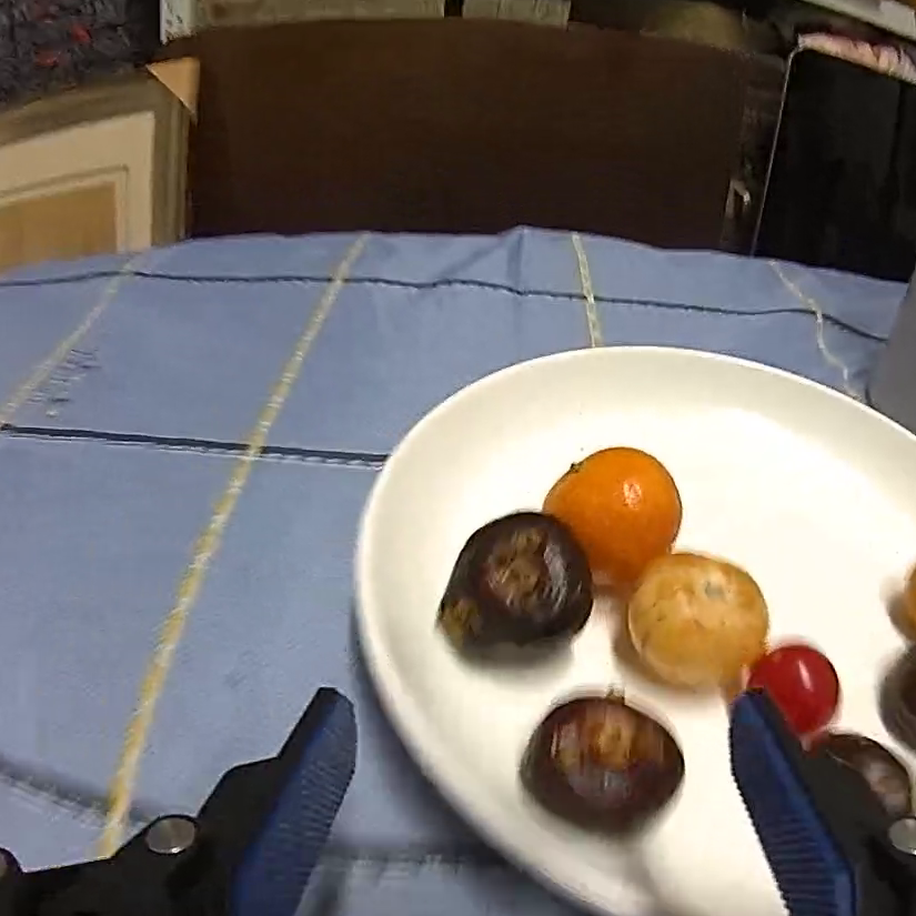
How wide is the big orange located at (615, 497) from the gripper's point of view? About 3.6 cm, judging by the image.
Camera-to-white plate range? Maybe 28.9 cm.
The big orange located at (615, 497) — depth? It's 20.7 cm away.
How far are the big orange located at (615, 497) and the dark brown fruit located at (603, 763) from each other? That's roughly 8.2 cm.
